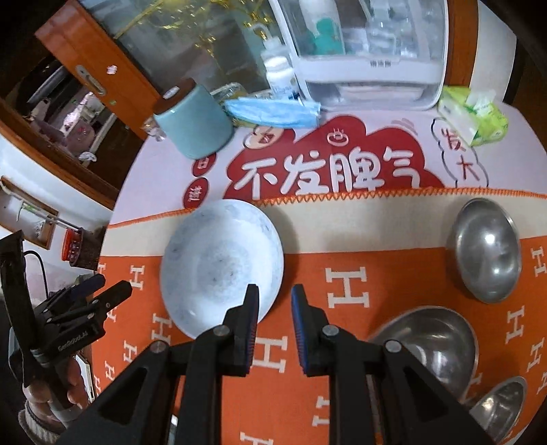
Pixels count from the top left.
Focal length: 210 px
Input: Is pixel 178,151 more distant from the camera than 40 inches? Return a boolean.
Output: False
Input: Is pixel 120,232 more distant from the camera than 7 inches? Return a boolean.
Output: True
Input: Is pixel 225,226 more distant from the camera than 20 inches? Return a boolean.
Output: False
Input: Is pixel 104,228 more distant from the camera than 30 inches? Return a boolean.
Output: True
Input: Is pixel 252,312 more distant from the camera than 5 inches? Return a boolean.
Output: False
